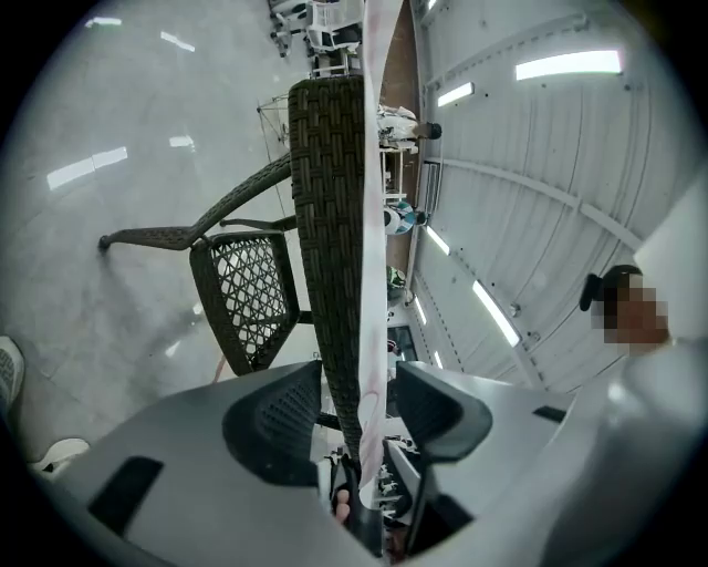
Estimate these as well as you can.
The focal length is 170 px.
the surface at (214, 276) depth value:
0.29 m
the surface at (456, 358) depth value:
3.53 m
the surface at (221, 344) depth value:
0.32 m
